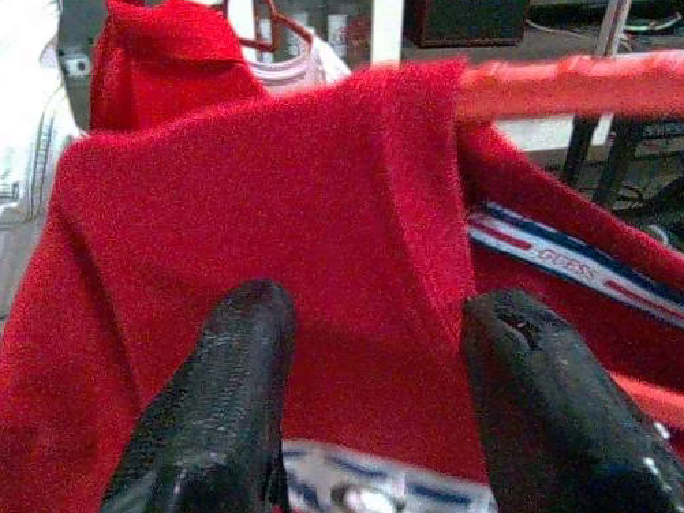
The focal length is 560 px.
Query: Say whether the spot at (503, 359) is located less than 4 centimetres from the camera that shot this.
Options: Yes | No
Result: No
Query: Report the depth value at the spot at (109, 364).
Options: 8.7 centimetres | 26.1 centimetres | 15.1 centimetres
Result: 15.1 centimetres
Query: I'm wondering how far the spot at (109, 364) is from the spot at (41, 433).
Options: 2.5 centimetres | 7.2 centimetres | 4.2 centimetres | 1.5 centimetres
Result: 2.5 centimetres
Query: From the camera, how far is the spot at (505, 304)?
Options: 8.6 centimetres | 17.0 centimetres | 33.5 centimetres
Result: 8.6 centimetres
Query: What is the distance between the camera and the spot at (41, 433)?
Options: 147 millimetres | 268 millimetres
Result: 147 millimetres
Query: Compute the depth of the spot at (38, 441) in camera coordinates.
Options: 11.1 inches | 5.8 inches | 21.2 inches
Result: 5.8 inches
